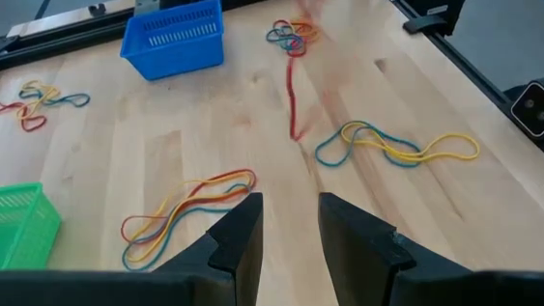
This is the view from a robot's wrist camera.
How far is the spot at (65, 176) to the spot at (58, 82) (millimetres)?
226 millimeters
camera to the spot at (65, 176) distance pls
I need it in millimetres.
388 millimeters
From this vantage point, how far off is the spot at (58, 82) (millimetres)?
523 millimeters
